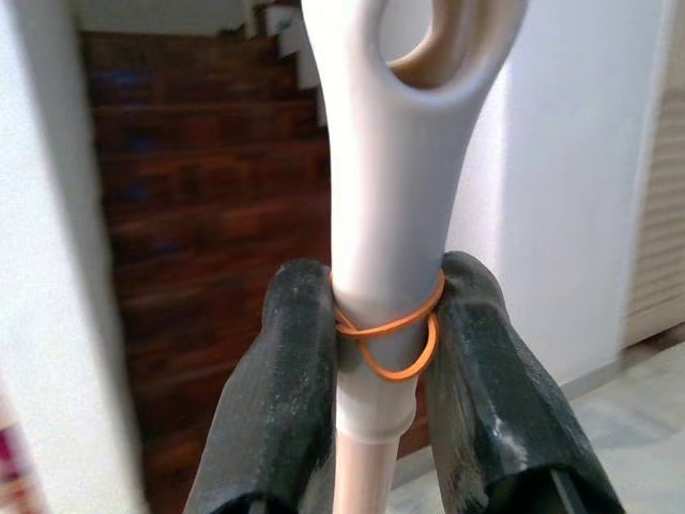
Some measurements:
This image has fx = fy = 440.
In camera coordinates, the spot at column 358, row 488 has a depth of 5 inches.
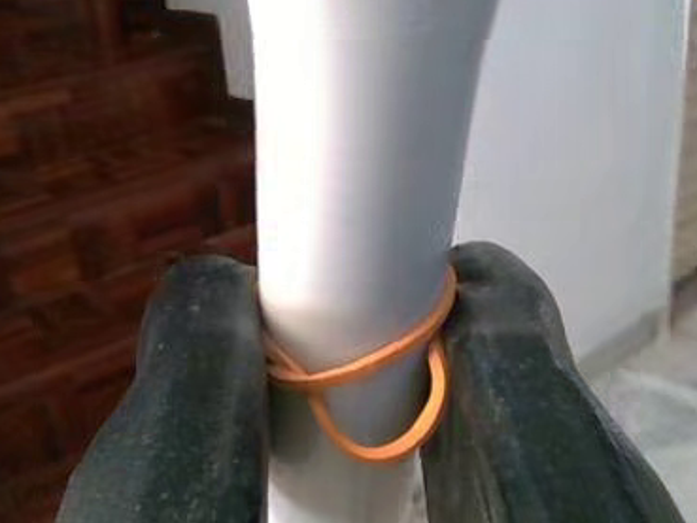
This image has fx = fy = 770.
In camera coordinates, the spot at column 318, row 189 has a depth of 3 inches.
